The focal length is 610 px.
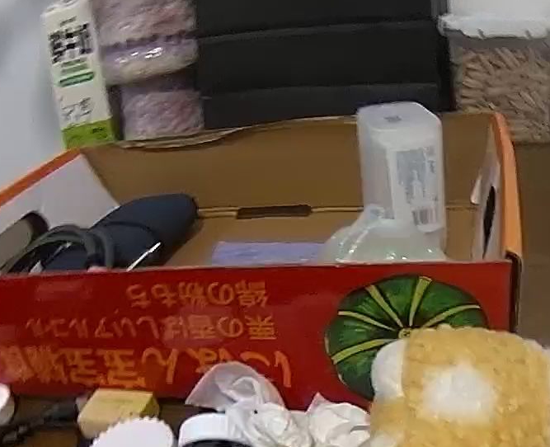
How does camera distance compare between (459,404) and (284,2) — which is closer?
(459,404)

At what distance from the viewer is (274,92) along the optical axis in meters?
0.644

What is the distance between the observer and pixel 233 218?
477mm

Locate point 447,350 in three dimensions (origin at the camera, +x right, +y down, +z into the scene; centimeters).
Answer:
(4.2, 3.1, 14.5)

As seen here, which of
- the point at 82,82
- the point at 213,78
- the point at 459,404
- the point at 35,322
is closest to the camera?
the point at 459,404

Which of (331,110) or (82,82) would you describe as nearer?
(331,110)

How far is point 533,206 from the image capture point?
423 millimetres

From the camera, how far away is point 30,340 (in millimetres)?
275

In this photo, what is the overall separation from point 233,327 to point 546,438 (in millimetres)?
136

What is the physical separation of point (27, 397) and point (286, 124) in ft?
0.839

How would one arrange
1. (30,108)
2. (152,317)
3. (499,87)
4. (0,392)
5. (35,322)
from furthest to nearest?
(30,108), (499,87), (0,392), (35,322), (152,317)

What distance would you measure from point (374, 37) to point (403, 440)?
0.516 meters

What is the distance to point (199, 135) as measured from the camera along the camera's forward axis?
471 millimetres

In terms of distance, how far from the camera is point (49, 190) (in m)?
0.454

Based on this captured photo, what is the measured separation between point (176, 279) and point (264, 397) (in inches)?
2.22

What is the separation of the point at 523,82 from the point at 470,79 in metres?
0.051

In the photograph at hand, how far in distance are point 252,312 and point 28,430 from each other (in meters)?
0.136

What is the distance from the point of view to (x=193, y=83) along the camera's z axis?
2.349ft

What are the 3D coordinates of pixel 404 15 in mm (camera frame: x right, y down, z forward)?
(114, -204, 562)

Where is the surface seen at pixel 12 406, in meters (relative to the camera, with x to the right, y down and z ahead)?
(-0.141, 0.086, 0.290)

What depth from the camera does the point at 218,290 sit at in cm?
23.1

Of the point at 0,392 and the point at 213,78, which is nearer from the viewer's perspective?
the point at 0,392

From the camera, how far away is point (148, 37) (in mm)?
668
